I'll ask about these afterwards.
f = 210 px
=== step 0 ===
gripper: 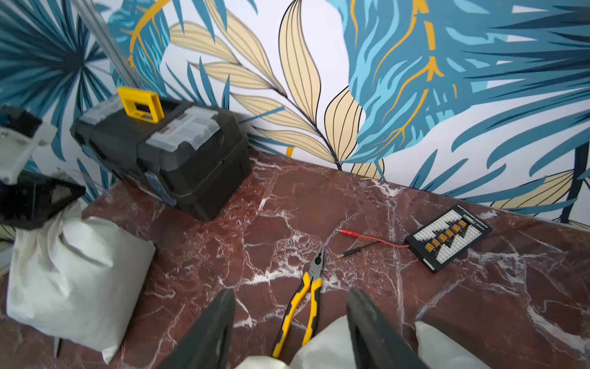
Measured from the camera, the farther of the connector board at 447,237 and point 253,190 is point 253,190.
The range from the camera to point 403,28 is 32.1 cm.
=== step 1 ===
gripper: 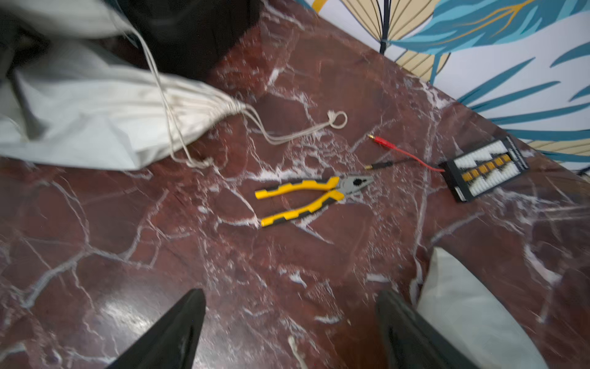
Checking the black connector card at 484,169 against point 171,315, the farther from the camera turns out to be the black connector card at 484,169.
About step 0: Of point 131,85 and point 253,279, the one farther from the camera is point 131,85.
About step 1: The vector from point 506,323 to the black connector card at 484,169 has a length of 21.2 cm.
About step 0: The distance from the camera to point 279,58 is 43.1 cm.
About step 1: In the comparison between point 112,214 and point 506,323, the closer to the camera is point 506,323.
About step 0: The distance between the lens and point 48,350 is 35.6 cm.
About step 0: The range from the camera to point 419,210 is 44.4 cm.
